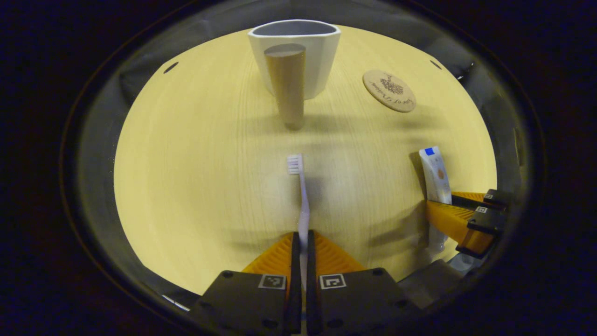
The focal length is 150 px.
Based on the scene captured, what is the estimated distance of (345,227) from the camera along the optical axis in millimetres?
133

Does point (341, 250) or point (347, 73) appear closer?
point (341, 250)

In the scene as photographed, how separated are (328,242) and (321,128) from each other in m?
0.122

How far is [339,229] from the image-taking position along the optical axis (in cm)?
13.3

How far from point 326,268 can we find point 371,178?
0.104m

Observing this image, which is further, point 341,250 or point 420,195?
point 420,195

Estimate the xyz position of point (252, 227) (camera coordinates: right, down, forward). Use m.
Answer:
(-0.046, 0.062, 0.133)

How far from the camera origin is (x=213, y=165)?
14.0 cm

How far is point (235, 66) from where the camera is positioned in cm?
15.7

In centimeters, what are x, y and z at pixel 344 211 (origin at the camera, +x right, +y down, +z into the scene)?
(4.3, 4.3, 13.5)

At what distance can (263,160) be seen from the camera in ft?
0.460

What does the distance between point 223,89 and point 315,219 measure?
0.699ft

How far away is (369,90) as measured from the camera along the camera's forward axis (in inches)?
5.82

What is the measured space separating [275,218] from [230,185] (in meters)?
0.058

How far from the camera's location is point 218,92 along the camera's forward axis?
0.151 meters

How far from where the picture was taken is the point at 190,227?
132 millimetres

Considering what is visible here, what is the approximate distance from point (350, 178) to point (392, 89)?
16.0cm

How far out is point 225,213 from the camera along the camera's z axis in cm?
13.4

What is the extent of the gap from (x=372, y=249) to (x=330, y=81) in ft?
0.755

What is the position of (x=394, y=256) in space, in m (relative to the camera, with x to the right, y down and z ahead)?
(0.117, 0.118, 0.128)
